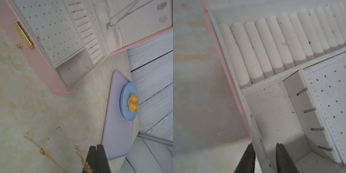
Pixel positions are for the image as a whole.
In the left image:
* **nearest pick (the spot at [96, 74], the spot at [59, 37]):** the spot at [59, 37]
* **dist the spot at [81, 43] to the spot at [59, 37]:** 2 inches
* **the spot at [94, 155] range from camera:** 3 inches
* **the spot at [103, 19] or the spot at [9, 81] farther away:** the spot at [103, 19]
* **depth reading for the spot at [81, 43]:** 10 inches
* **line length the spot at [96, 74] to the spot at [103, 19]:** 6 inches
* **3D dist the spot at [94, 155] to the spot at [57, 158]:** 9 inches
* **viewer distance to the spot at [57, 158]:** 10 inches
